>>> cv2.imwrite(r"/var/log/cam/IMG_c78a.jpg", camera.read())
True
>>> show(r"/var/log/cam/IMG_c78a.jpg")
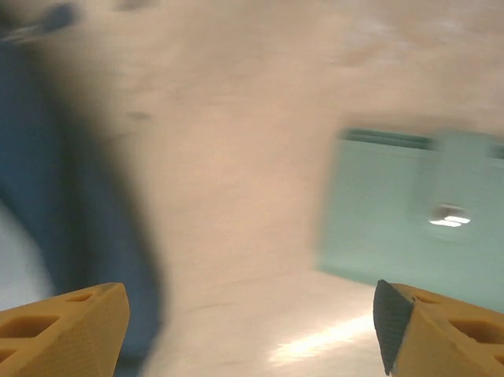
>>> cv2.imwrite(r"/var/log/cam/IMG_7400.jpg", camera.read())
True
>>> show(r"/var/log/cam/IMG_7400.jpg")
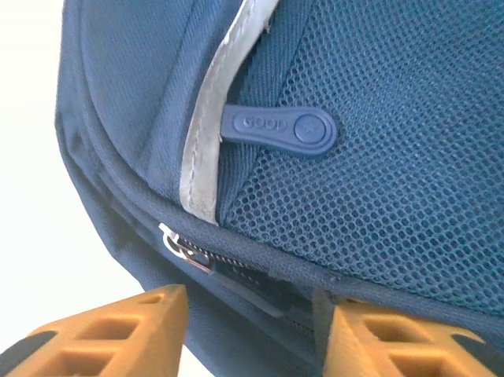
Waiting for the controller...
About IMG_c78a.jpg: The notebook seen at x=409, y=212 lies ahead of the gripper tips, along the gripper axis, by 6.8 cm.
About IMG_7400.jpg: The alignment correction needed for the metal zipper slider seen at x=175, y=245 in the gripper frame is 2.2 cm left and 1.9 cm up.
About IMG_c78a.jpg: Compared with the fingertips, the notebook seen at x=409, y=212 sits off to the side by 8.1 cm right.
